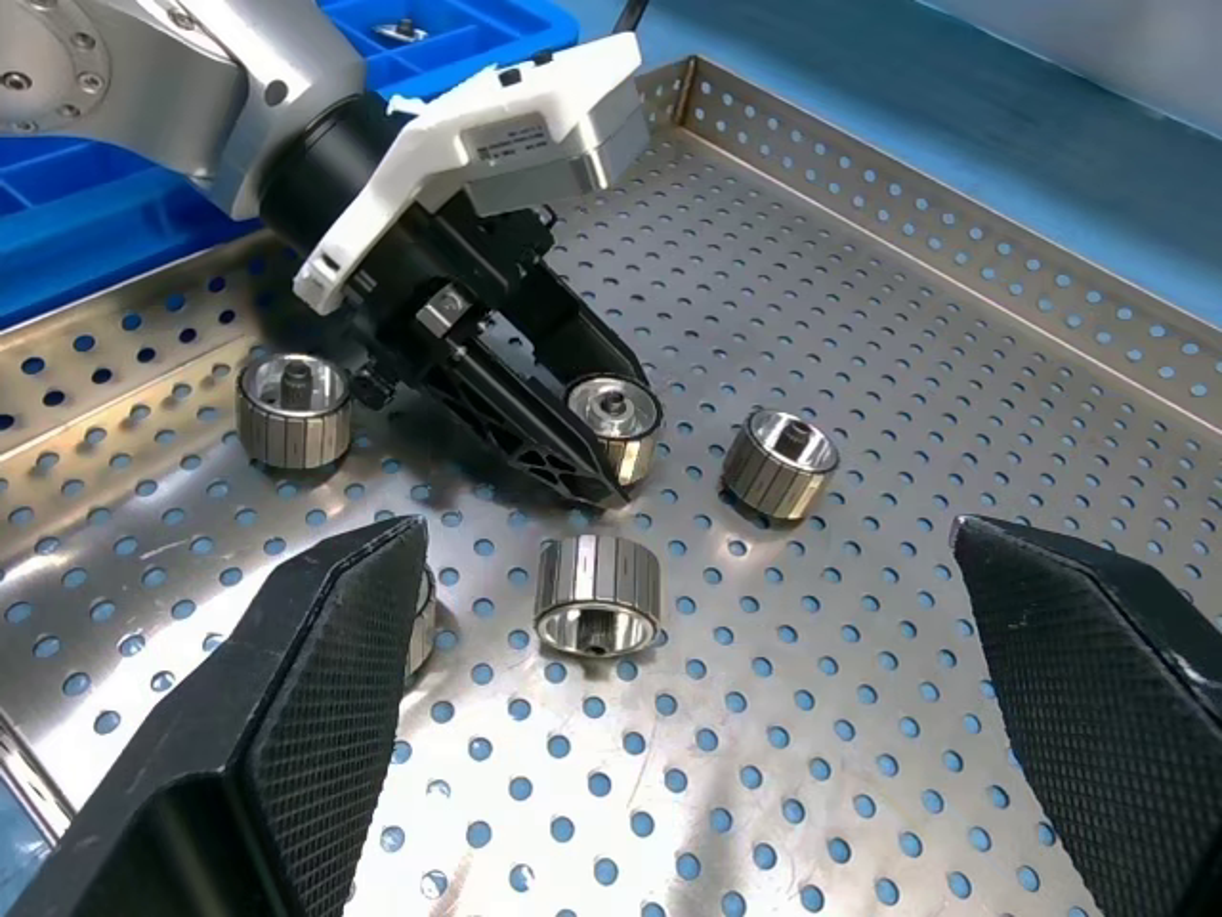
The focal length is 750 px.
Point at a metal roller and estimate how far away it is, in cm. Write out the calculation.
Location: (600, 581)
Edges: (537, 596), (659, 596)
Apparent size = 659 − 537 = 122 px
Actual size ≈ 3.4 cm
Distance = focal length × actual size ÷ apparent size = 750 × 3.4 ÷ 122 = 20.9 cm
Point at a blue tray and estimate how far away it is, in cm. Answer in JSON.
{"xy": [90, 214], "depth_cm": 22.2}
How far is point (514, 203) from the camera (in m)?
0.197
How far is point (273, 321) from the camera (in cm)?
28.0
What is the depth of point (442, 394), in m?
0.230
